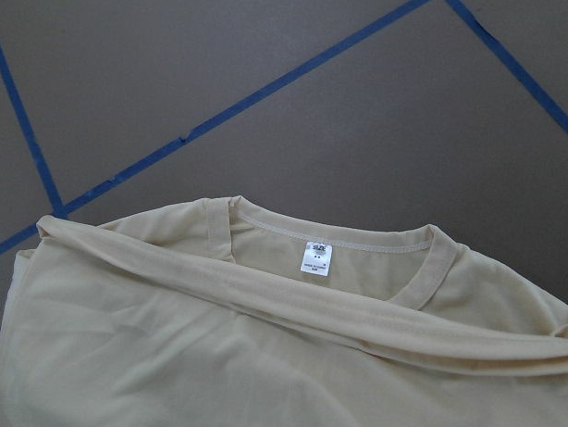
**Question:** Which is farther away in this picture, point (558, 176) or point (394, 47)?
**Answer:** Point (394, 47)

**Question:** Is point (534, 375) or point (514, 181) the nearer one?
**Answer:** Point (534, 375)

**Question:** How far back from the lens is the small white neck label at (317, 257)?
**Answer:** 0.33 meters

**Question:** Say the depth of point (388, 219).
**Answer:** 0.33 meters

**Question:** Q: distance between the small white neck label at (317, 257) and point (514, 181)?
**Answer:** 0.16 meters

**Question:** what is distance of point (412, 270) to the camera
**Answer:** 0.32 meters

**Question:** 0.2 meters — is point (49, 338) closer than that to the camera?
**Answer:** No

